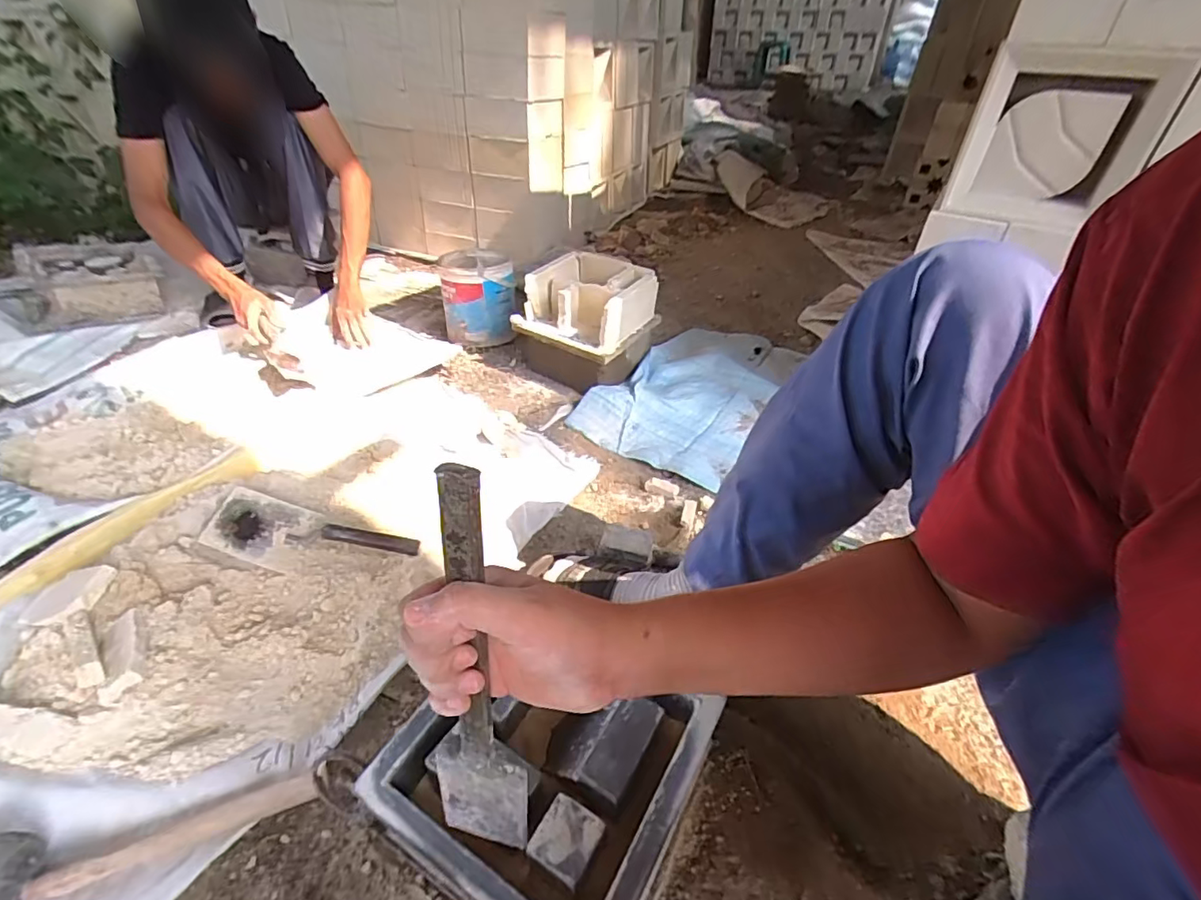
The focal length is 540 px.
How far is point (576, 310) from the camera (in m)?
1.111
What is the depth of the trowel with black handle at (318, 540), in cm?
78.3
